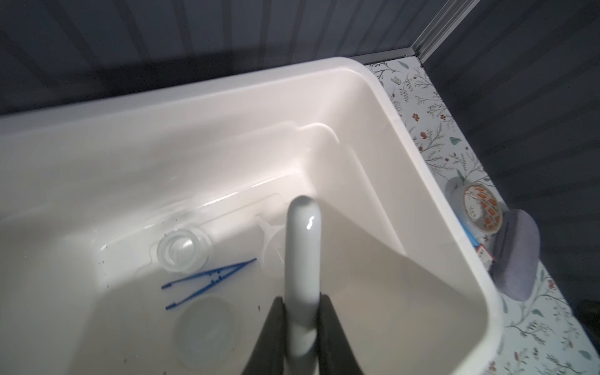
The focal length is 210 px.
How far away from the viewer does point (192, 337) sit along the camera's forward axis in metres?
0.24

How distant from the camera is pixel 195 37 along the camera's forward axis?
11.44 inches

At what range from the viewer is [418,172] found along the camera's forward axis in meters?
0.17

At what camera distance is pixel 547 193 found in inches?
16.67

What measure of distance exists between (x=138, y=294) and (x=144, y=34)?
0.953ft

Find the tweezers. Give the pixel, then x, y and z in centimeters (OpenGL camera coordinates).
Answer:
(232, 269), at (-8.6, -9.6, -26.6)

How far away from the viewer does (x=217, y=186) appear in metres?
0.25

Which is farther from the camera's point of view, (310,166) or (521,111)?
(521,111)

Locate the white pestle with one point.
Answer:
[302, 260]

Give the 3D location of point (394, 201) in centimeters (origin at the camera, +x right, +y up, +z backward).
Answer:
(8.8, -1.2, -19.7)

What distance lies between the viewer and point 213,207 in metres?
0.28

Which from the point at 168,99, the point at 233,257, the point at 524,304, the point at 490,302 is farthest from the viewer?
the point at 524,304

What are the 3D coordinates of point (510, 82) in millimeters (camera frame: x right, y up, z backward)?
(421, 197, -422)

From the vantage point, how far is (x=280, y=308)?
0.274 feet

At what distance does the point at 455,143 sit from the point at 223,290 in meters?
0.50

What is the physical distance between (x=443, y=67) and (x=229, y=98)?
59.4 centimetres

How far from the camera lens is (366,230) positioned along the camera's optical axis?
24.1 cm

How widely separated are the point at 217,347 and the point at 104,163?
0.21 m

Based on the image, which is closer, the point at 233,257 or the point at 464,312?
the point at 464,312
